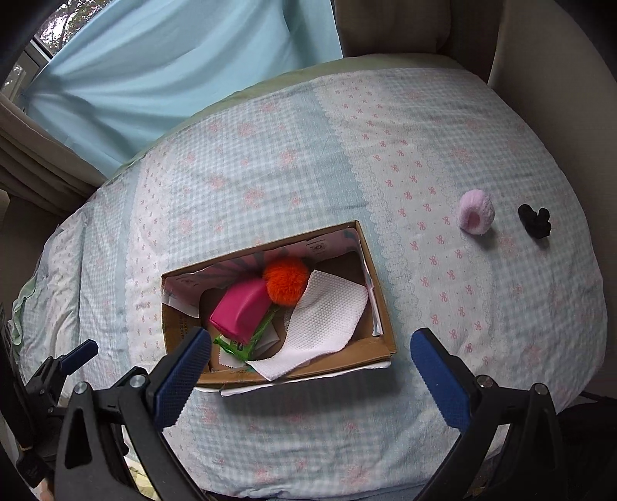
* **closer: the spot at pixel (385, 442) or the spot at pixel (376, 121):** the spot at pixel (385, 442)
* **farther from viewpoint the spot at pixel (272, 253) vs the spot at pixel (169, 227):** the spot at pixel (169, 227)
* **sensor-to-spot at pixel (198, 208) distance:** 46 cm
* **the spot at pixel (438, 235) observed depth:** 33 cm
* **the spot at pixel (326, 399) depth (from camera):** 31 cm
